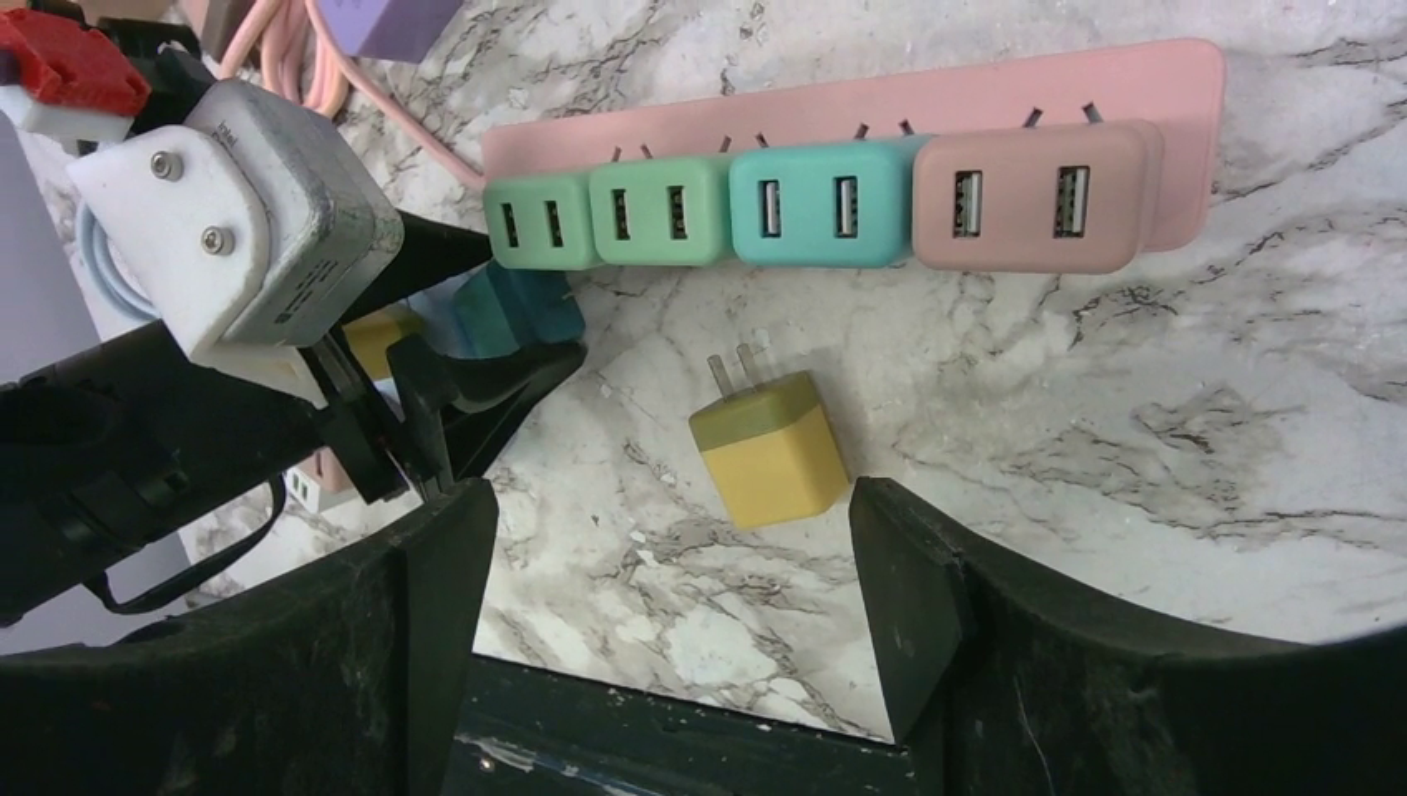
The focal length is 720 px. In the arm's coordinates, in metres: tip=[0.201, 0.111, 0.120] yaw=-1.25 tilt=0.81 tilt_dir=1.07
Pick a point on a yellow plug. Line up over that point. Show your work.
Yellow plug: pixel (772, 453)
Spot straight below the gripper: (881, 372)
Offset right in the picture ≈ -0.024 m
Offset up in the picture ≈ -0.025 m
Picture right, in the arm's axes = (cos(yaw), sin(yaw)) = (cos(-1.25), sin(-1.25)) = (0.315, -0.949)
Picture up, in the arm's axes = (-sin(yaw), cos(yaw)) = (0.949, 0.315)
Move = offset right · picture right + offset up · picture up = -0.024 · (0.315, -0.949) + (-0.025) · (0.949, 0.315) = (-0.031, 0.015) m
Goal = tip + move = (0.201, 0.111) + (-0.031, 0.015) = (0.170, 0.126) m
Length of the move = √((-0.031)² + 0.015²) = 0.034 m
Lined up to begin with (within 0.02 m)? 0.034 ≥ 0.02, so no
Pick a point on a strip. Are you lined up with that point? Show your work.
Strip: pixel (996, 100)
Spot straight below the gripper: (881, 372)
Offset right in the picture ≈ 0.036 m
Offset up in the picture ≈ 0.079 m
Picture right, in the arm's axes = (cos(yaw), sin(yaw)) = (cos(-1.25), sin(-1.25)) = (0.315, -0.949)
Picture up, in the arm's axes = (-sin(yaw), cos(yaw)) = (0.949, 0.315)
Move = offset right · picture right + offset up · picture up = 0.036 · (0.315, -0.949) + 0.079 · (0.949, 0.315) = (0.086, -0.009) m
Goal = tip + move = (0.201, 0.111) + (0.086, -0.009) = (0.287, 0.102) m
Length of the move = √(0.086² + (-0.009)²) = 0.086 m
Lined up (within 0.02 m)? 0.086 ≥ 0.02, so no
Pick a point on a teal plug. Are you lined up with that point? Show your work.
Teal plug: pixel (515, 312)
Spot straight below the gripper: (881, 372)
Offset right in the picture ≈ -0.138 m
Offset up in the picture ≈ 0.011 m
Picture right, in the arm's axes = (cos(yaw), sin(yaw)) = (cos(-1.25), sin(-1.25)) = (0.315, -0.949)
Picture up, in the arm's axes = (-sin(yaw), cos(yaw)) = (0.949, 0.315)
Move = offset right · picture right + offset up · picture up = -0.138 · (0.315, -0.949) + 0.011 · (0.949, 0.315) = (-0.033, 0.134) m
Goal = tip + move = (0.201, 0.111) + (-0.033, 0.134) = (0.168, 0.245) m
Length of the move = √((-0.033)² + 0.134²) = 0.138 m
Lined up (within 0.02 m)? 0.138 ≥ 0.02, so no
